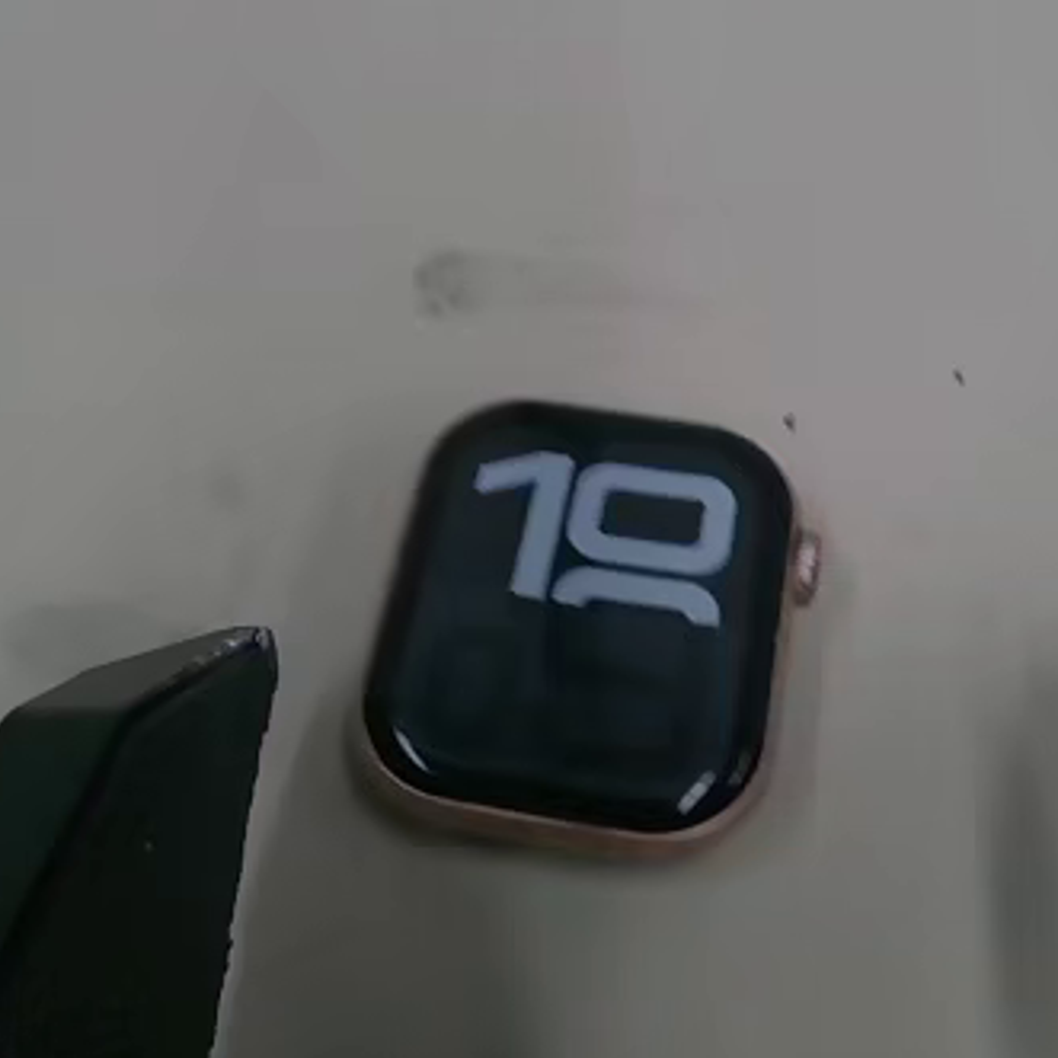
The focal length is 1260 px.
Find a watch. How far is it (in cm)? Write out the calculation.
Location: (605, 570)
Edge pixels: (535, 842), (645, 415)
Apparent span = √((645 - 535)² + (842 - 415)²) = 441 px
Real span ≈ 4.2 cm
Distance from the camera = focal length · real span / apparent span = 1260 · 4.2 / 441 = 12.0 cm
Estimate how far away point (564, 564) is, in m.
0.115
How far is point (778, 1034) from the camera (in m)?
0.108
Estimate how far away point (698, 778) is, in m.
0.109
